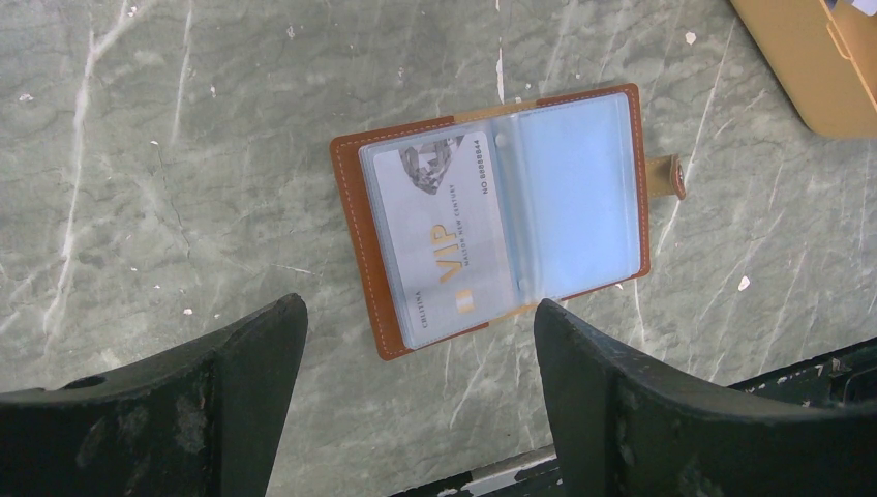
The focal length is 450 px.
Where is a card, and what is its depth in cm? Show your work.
Position in the image: (436, 180)
Edges: (425, 138), (459, 330)
Apparent span = sqrt((459 - 425)^2 + (330 - 138)^2) = 195 px
Actual span: about 9.0 cm
Distance from the camera = focal length * actual span / apparent span = 450 * 9.0 / 195 = 20.8 cm
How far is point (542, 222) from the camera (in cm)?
21.9
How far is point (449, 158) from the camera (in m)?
0.197
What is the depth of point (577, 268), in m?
0.228
